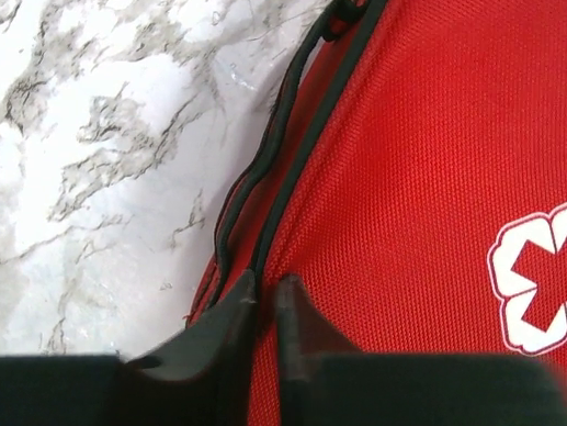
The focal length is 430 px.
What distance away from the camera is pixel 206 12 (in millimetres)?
218

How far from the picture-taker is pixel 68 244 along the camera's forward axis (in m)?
0.215

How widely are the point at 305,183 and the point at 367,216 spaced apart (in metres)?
0.026

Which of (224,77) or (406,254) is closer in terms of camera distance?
(406,254)

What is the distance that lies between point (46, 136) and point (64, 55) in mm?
39

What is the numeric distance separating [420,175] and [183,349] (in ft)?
0.335

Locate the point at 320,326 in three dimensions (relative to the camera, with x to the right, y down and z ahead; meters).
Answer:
(0.008, 0.025, 0.094)

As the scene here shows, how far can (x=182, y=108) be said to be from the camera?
0.723 ft

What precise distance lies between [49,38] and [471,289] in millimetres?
217

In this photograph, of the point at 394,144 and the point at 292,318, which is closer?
the point at 292,318

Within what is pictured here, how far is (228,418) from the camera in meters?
0.077

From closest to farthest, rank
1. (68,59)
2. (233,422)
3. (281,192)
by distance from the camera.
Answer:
(233,422)
(281,192)
(68,59)

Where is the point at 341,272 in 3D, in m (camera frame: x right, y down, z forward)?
(0.020, 0.021, 0.147)

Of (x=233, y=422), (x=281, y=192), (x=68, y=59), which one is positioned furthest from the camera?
(x=68, y=59)

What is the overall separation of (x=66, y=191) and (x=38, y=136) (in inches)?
1.12

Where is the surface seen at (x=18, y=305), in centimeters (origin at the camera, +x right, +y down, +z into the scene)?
(-13.2, 4.6, 21.3)

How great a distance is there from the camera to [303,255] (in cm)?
14.2

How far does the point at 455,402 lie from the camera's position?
0.032 meters

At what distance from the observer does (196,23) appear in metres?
0.217

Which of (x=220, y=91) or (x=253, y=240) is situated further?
(x=220, y=91)

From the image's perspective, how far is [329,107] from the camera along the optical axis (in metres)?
0.139

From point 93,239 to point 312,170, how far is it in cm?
13.5

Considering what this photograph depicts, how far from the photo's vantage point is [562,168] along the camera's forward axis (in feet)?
0.553
